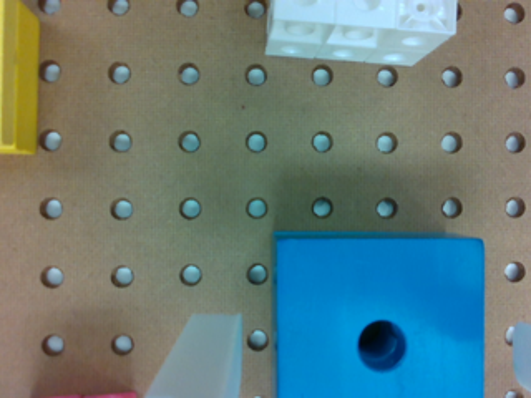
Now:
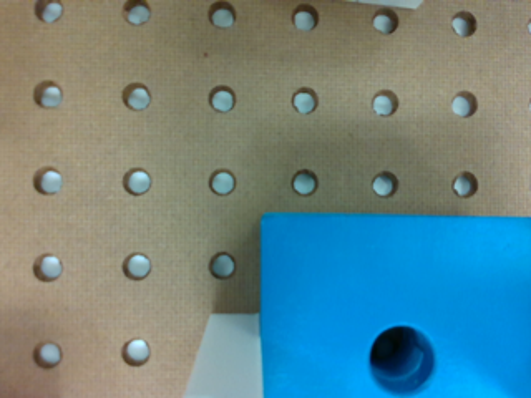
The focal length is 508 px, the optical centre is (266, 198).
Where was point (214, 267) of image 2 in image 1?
[251, 275]
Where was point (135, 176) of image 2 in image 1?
[188, 204]
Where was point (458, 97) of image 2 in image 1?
[447, 136]
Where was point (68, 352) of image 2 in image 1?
[138, 342]
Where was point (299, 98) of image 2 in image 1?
[317, 139]
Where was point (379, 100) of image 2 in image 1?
[382, 139]
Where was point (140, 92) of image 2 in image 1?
[191, 137]
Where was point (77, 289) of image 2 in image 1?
[144, 293]
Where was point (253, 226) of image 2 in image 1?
hidden
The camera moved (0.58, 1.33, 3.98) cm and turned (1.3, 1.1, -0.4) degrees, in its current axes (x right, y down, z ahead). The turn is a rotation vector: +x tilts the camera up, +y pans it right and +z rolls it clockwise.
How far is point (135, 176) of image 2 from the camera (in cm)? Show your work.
In image 1: (188, 204)
Lens distortion: small
Corrected for the turn = (188, 204) rotated by (-1.3, -1.1, 0.4) degrees = (178, 215)
Shift in x = 178 - 135 = 43 px
Pixels from centre = 178 - 266 = -88 px
Depth = (focal length · move right - pixels from centre · move ahead) / shift = (508 · 0.58 - (-88) · 3.98) / 43 = (294.64 - (-350.24)) / 43 = 644.88 / 43 = 15.0 cm
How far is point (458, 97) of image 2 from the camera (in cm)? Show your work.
In image 1: (447, 136)
Lens distortion: small
Corrected for the turn = (447, 136) rotated by (-1.3, -1.1, 0.4) degrees = (436, 149)
Shift in y = 149 - 97 = 52 px
Pixels from centre = 149 - 198 = -49 px
Depth = (focal length · move down - pixels from centre · move ahead) / shift = (508 · 1.33 - (-49) · 3.98) / 52 = (675.64 - (-195.02)) / 52 = 870.66 / 52 = 16.7 cm
